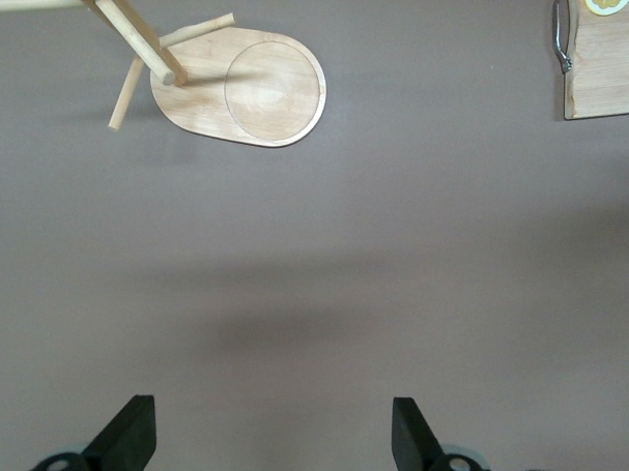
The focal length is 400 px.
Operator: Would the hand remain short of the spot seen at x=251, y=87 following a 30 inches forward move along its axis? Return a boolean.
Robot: false
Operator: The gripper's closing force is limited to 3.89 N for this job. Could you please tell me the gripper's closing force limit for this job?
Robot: The gripper's closing force is limited to 3.89 N.
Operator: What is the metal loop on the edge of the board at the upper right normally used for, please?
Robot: Holding or carrying the board
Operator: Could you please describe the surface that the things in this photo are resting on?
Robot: They are resting on a plain, smooth grey surface.
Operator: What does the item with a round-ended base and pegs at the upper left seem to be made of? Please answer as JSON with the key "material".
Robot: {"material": "wood"}
